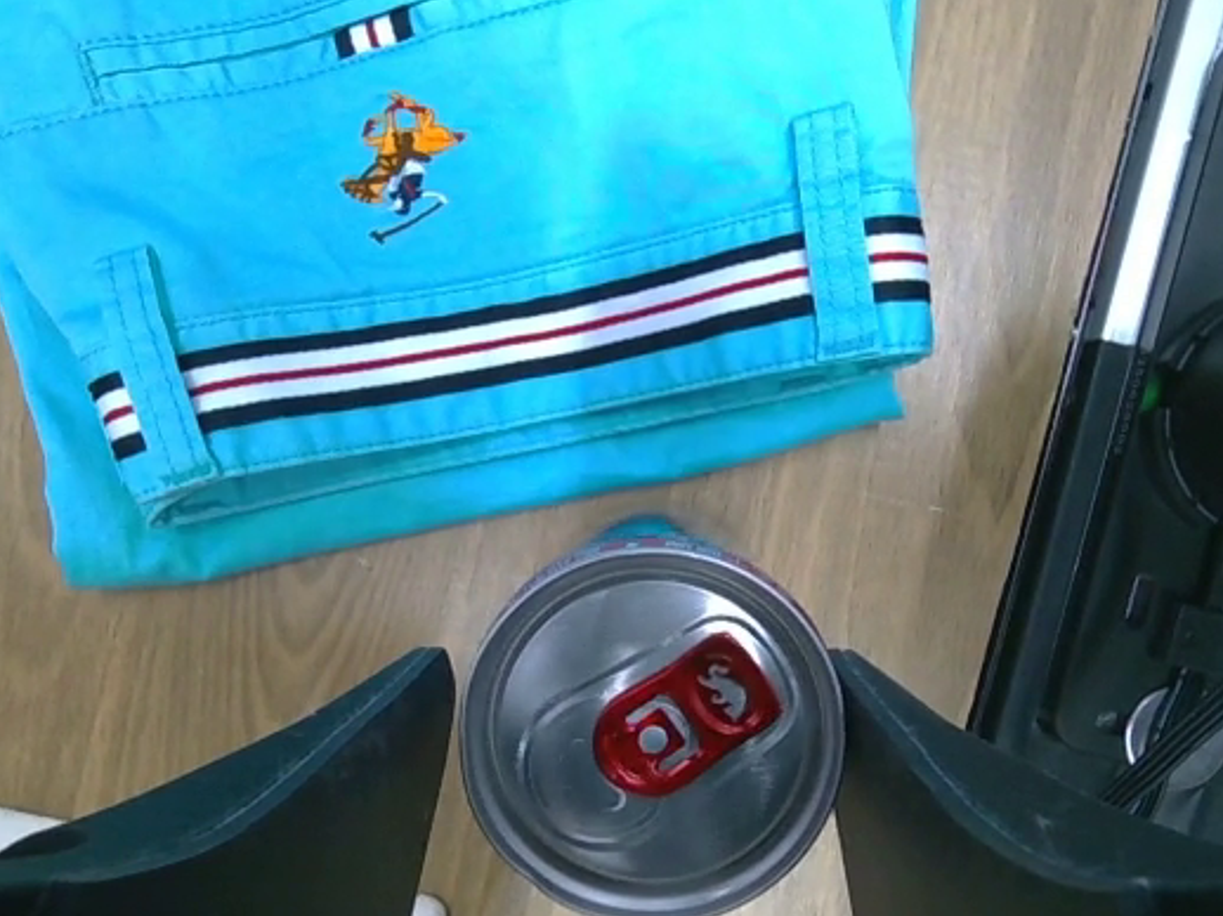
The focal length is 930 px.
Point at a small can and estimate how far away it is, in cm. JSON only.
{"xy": [652, 714], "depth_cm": 12.9}
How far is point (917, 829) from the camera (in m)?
0.093
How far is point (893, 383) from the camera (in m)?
0.234
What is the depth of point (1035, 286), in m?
0.252
